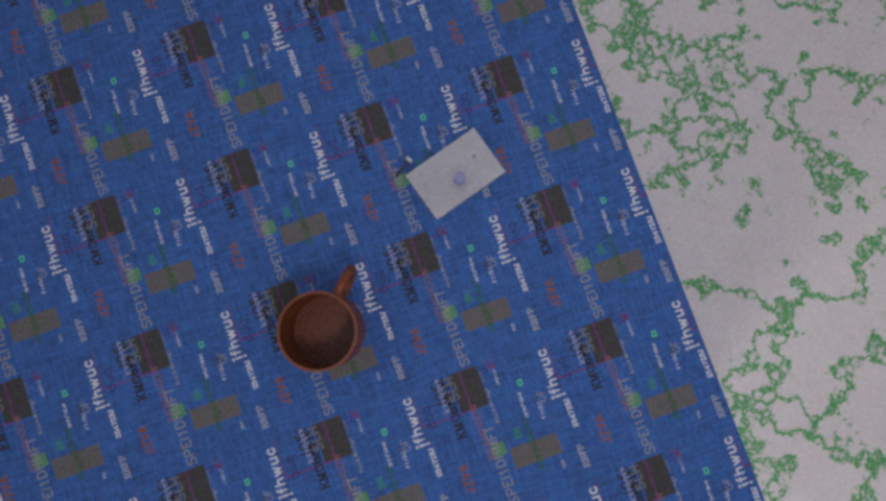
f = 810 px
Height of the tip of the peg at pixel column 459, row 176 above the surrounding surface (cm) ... 1.7
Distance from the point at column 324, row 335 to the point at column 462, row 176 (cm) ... 23.7
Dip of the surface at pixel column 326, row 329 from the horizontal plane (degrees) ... 0
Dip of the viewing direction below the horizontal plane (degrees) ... 85
